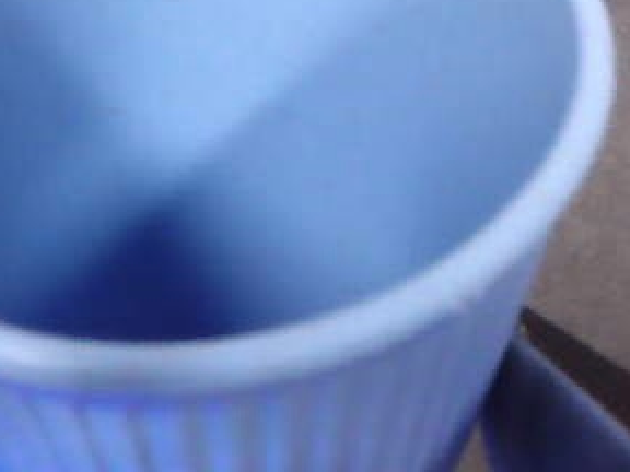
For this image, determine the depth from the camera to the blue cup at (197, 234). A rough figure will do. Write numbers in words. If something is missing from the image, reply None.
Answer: fifteen centimetres
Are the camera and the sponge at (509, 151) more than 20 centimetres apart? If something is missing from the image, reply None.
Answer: None
